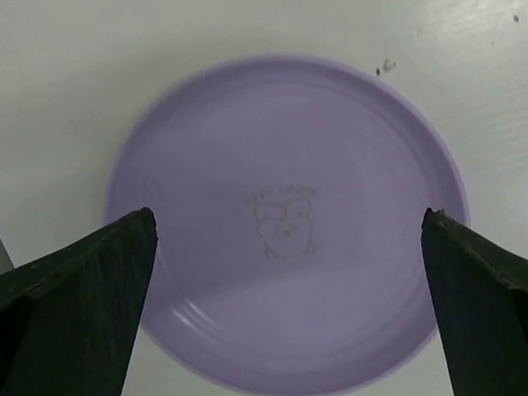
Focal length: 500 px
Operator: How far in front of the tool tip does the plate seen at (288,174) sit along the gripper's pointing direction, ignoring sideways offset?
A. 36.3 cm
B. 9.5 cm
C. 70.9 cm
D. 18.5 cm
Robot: B.
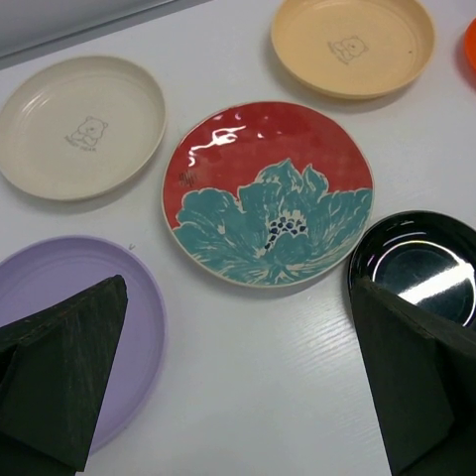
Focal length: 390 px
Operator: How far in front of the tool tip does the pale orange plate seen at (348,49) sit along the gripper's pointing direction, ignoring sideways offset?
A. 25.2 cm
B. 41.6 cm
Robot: B.
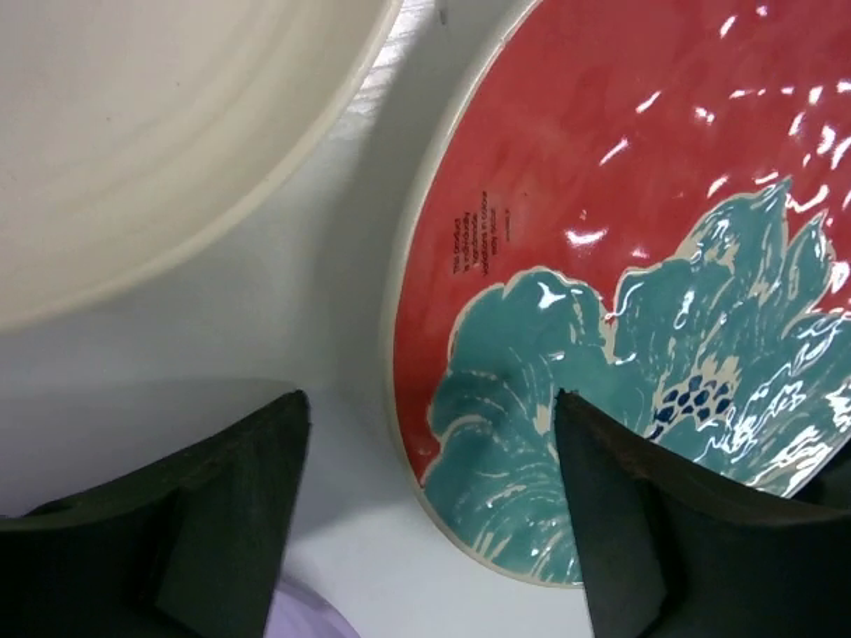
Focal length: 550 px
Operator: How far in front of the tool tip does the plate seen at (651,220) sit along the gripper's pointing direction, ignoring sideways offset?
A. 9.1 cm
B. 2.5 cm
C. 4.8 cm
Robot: C.
